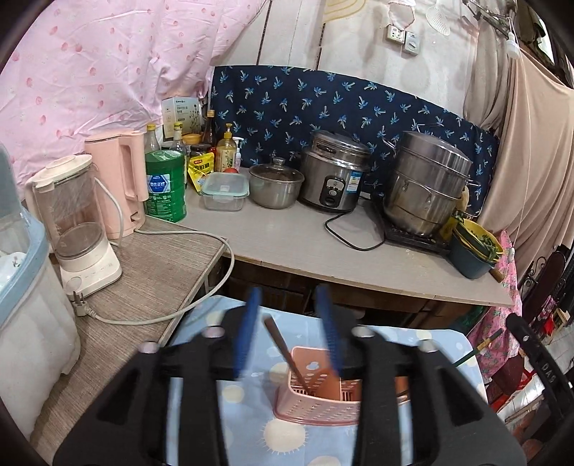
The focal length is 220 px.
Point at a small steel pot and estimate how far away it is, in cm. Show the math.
Location: (276, 186)
Endpoints: (249, 183), (301, 183)
Apparent span = 301 - 249 = 52 px
Real span ≈ 17.3 cm
Distance from the camera = focal length · real span / apparent span = 220 · 17.3 / 52 = 73.2 cm
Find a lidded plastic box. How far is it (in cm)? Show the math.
Location: (225, 190)
Endpoints: (201, 191), (249, 192)
Apparent span = √((249 - 201)² + (192 - 191)²) = 48 px
Real span ≈ 14.6 cm
Distance from the camera = focal length · real span / apparent span = 220 · 14.6 / 48 = 66.9 cm
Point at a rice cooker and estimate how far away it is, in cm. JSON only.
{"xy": [335, 171], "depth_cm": 69.2}
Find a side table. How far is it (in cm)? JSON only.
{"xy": [161, 257], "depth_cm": 41.0}
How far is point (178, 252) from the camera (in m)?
0.435
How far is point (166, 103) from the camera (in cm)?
66.4
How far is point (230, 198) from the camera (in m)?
0.635
